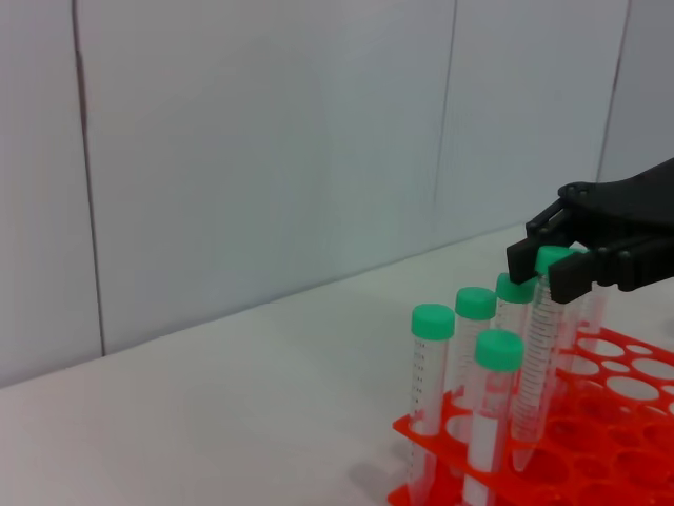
Depth difference? the spot at pixel <86, 357> vs. the test tube @ <540, 348>. Tell me briefly.
Answer:
Depth-wise, the spot at pixel <86, 357> exceeds the test tube @ <540, 348> by 17 cm.
Depth difference? the spot at pixel <177, 56> vs. the spot at pixel <608, 414>. Tell me briefly.
Answer:
Depth-wise, the spot at pixel <177, 56> exceeds the spot at pixel <608, 414> by 11 cm.
Depth difference? the spot at pixel <228, 164> vs. the spot at pixel <60, 417>. Tell me briefly.
Answer:
Depth-wise, the spot at pixel <228, 164> exceeds the spot at pixel <60, 417> by 11 cm.
I want to know how far the spot at pixel <289, 405> is from the camera. Tell me briefly.
Answer:
The camera sees the spot at pixel <289, 405> at a depth of 44 cm.
Distance of the spot at pixel <55, 343> from the lens? Tell me briefly.
Answer:
The spot at pixel <55, 343> sits 48 cm from the camera.
